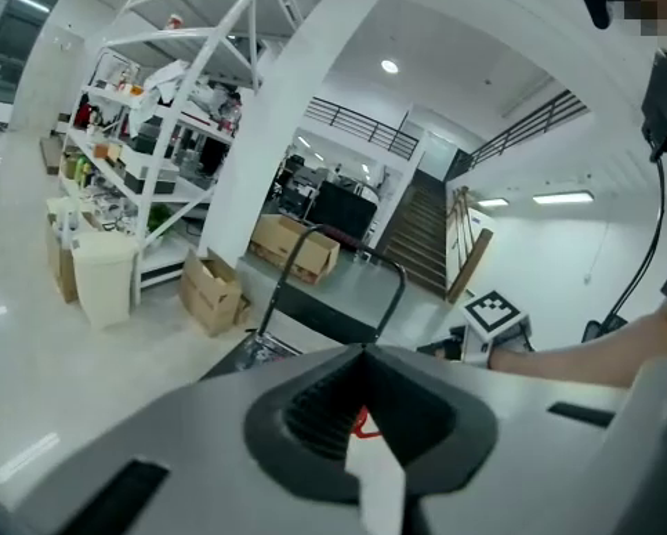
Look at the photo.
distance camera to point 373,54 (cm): 413.8
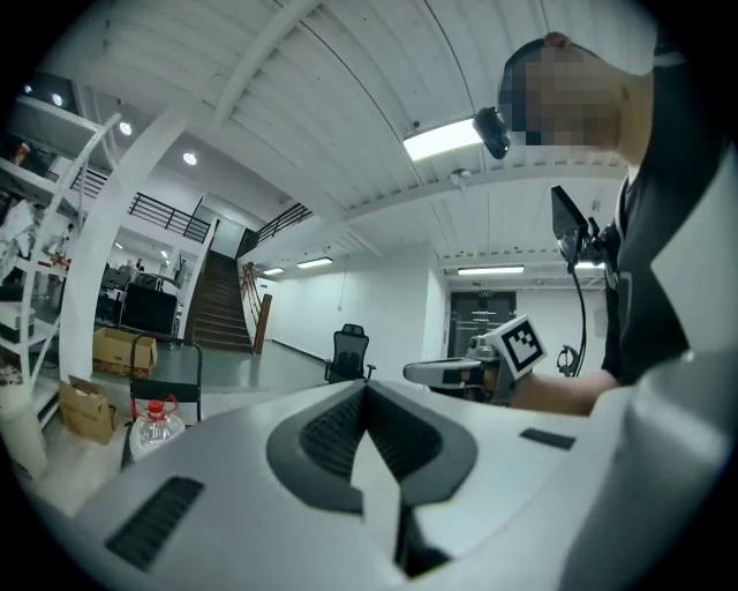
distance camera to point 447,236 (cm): 273.0
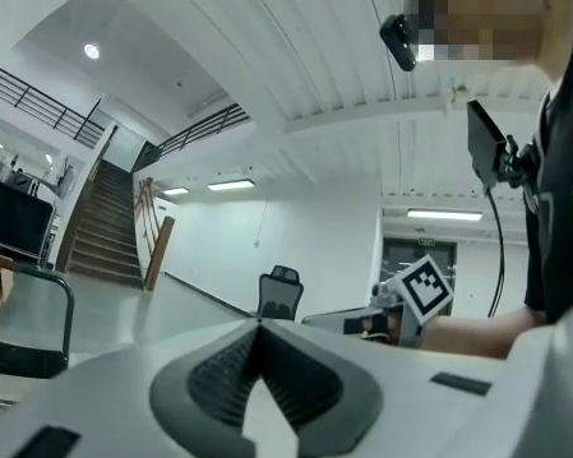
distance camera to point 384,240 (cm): 489.6
